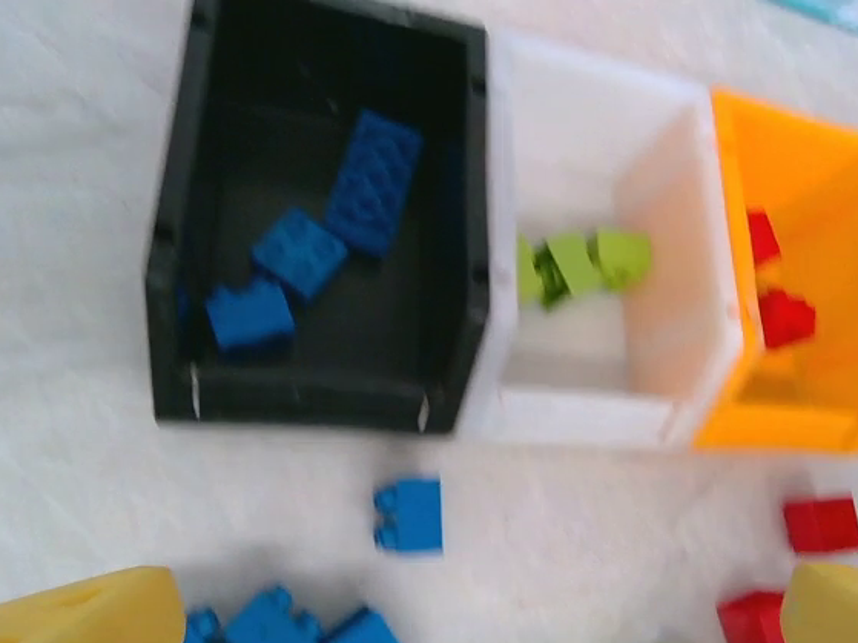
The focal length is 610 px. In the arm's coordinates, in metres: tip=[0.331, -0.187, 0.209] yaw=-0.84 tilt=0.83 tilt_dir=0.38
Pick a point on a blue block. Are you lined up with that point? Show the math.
Blue block: at (367, 200)
Going straight down, the gripper lands at: (326, 577)
Gap right in the image ≈ 0.004 m
Gap up in the image ≈ 0.171 m
Image right, in the arm's axes = (cos(yaw), sin(yaw)) = (cos(-0.84), sin(-0.84)) = (0.667, -0.745)
Image up, in the arm's axes = (-sin(yaw), cos(yaw)) = (0.745, 0.667)
Move = gap right * image right + gap up * image up = 0.004 * (0.667, -0.745) + 0.171 * (0.745, 0.667) = (0.130, 0.111) m
Goal = tip + move = (0.331, -0.187) + (0.130, 0.111) = (0.461, -0.076) m
Distance to move = sqrt(0.130^2 + 0.111^2) = 0.171 m
Lined up (within 0.02 m)? 0.171 >= 0.02, so no
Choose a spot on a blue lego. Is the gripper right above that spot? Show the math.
Blue lego: at (298, 252)
Going straight down, the gripper lands at: (326, 577)
Gap right in the image ≈ -0.025 m
Gap up in the image ≈ 0.140 m
Image right, in the arm's axes = (cos(yaw), sin(yaw)) = (cos(-0.84), sin(-0.84)) = (0.667, -0.745)
Image up, in the arm's axes = (-sin(yaw), cos(yaw)) = (0.745, 0.667)
Move = gap right * image right + gap up * image up = -0.025 * (0.667, -0.745) + 0.140 * (0.745, 0.667) = (0.088, 0.112) m
Goal = tip + move = (0.331, -0.187) + (0.088, 0.112) = (0.419, -0.075) m
Distance to move = sqrt(0.088^2 + 0.112^2) = 0.142 m
Lined up (within 0.02 m)? 0.142 >= 0.02, so no
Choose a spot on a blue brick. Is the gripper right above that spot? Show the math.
Blue brick: at (278, 640)
Going straight down, the gripper lands at: (326, 577)
Gap right in the image ≈ -0.020 m
Gap up in the image ≈ -0.022 m
Image right, in the arm's axes = (cos(yaw), sin(yaw)) = (cos(-0.84), sin(-0.84)) = (0.667, -0.745)
Image up, in the arm's axes = (-sin(yaw), cos(yaw)) = (0.745, 0.667)
Move = gap right * image right + gap up * image up = -0.020 * (0.667, -0.745) + (-0.022) * (0.745, 0.667) = (-0.030, 0.000) m
Goal = tip + move = (0.331, -0.187) + (-0.030, 0.000) = (0.301, -0.187) m
Distance to move = sqrt((-0.030)^2 + 0.000^2) = 0.030 m
Lined up (within 0.02 m)? 0.030 >= 0.02, so no
